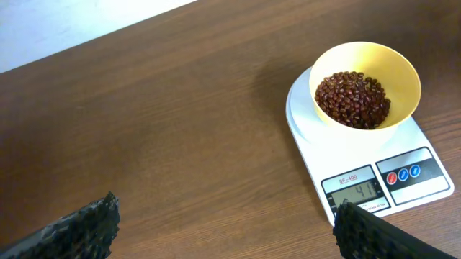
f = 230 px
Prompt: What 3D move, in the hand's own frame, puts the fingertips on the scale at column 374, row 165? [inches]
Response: 7.2 inches right, 3.9 inches down, 6.9 inches forward

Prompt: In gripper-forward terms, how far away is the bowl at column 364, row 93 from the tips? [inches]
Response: 8.8 inches

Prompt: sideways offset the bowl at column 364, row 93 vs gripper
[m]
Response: 0.175 meters right

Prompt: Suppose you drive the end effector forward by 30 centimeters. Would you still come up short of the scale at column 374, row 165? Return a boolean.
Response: false

